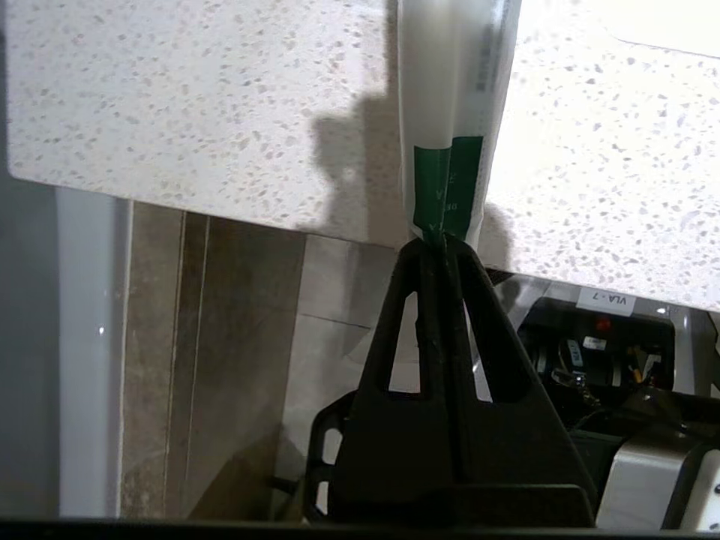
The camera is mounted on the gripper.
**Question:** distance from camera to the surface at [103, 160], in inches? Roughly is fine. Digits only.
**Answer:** 12

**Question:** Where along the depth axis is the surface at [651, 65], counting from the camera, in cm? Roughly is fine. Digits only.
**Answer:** 24

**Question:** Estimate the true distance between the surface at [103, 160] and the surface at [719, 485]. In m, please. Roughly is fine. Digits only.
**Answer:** 0.49

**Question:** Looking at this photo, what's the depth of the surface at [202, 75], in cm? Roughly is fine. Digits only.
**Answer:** 28

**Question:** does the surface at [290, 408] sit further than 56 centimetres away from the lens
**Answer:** yes

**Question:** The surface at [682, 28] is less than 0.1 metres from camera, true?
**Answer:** no

